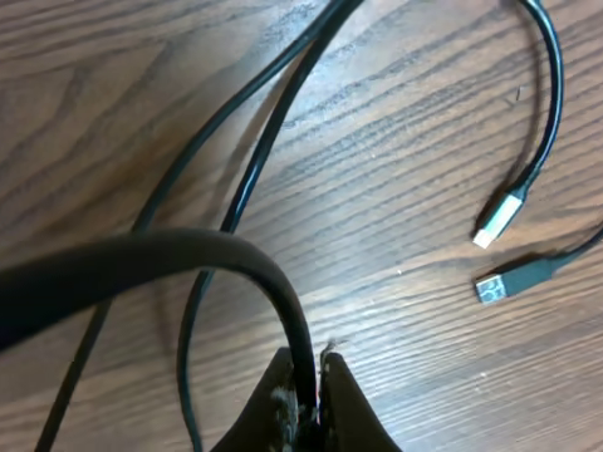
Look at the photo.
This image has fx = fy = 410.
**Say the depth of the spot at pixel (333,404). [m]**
The camera is 0.067 m from the spot at pixel (333,404).

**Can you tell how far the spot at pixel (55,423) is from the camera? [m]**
That's 0.191 m.

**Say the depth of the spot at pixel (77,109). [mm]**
I'd say 154 mm.

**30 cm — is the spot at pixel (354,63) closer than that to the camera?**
Yes.

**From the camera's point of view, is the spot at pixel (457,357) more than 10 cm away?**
Yes.

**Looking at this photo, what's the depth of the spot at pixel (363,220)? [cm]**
The spot at pixel (363,220) sits about 18.4 cm away.

